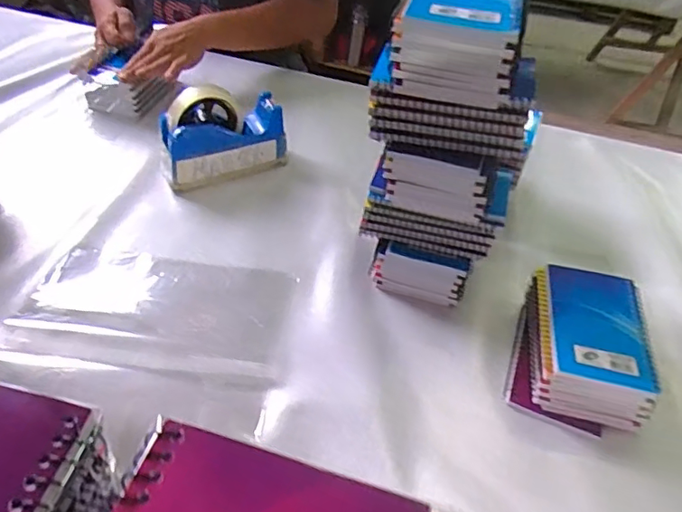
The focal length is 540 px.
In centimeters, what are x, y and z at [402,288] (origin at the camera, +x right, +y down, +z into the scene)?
(6.3, 3.4, 57.0)

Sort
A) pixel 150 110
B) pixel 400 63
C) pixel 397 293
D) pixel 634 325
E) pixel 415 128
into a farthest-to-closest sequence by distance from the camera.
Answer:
pixel 150 110, pixel 397 293, pixel 634 325, pixel 415 128, pixel 400 63

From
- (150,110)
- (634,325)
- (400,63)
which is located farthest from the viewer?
(150,110)

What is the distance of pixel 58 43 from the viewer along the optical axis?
0.902 metres

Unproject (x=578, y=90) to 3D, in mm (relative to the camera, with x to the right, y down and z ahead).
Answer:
(983, -686, 2328)

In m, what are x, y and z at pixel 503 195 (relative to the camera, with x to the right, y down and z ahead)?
(0.151, -0.056, 0.516)

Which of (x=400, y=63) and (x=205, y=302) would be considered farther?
(x=205, y=302)

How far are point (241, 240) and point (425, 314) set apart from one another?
0.739 feet

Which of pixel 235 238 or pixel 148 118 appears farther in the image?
pixel 148 118

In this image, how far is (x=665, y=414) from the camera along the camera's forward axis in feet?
1.618

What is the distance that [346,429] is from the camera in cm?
46.0

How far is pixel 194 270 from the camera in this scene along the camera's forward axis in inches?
22.92

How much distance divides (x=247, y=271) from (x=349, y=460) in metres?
0.238

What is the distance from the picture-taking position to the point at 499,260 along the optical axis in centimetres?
62.7

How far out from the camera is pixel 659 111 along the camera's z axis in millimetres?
2061

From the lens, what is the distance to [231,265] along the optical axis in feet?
1.949

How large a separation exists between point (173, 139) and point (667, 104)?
202.6 centimetres

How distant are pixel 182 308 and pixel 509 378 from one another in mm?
330

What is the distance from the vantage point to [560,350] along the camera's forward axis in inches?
18.89

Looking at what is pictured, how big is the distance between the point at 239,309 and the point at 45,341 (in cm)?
19.0

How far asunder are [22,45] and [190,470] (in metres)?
0.994

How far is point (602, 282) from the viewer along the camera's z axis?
0.539 meters
